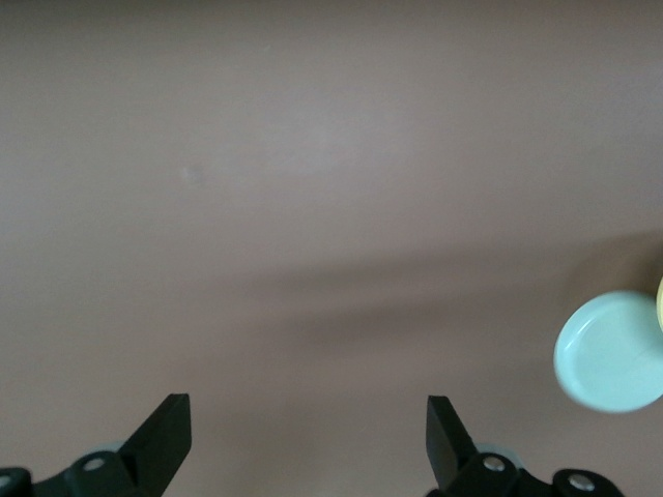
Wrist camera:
1. Find the distance between the green plate at pixel x=611, y=352 and the camera. (in m) Answer in a sentence.
The depth at the green plate at pixel x=611, y=352 is 0.561 meters.
2. Estimate depth: the surface at x=84, y=278. (in m) Answer in a sentence.
From the viewpoint of this photo, the surface at x=84, y=278 is 0.565 meters away.
3. How far is the surface at x=568, y=133 to the green plate at pixel x=611, y=352 in m? Answer in a sentence.
The distance separating the surface at x=568, y=133 and the green plate at pixel x=611, y=352 is roughly 0.313 meters.
4. Find the distance between the surface at x=212, y=185 and the surface at x=495, y=143. (in m) Answer in a sentence.
The surface at x=212, y=185 and the surface at x=495, y=143 sit about 0.389 meters from each other.
5. The surface at x=495, y=143 is how far from the camera in m? Tell me briefly.
The depth of the surface at x=495, y=143 is 0.541 meters.
6. Based on this photo, what's the distance between the surface at x=211, y=45 and the surface at x=153, y=91 in m? Answer in a sentence.
Taking depth into account, the surface at x=211, y=45 and the surface at x=153, y=91 are 0.099 meters apart.
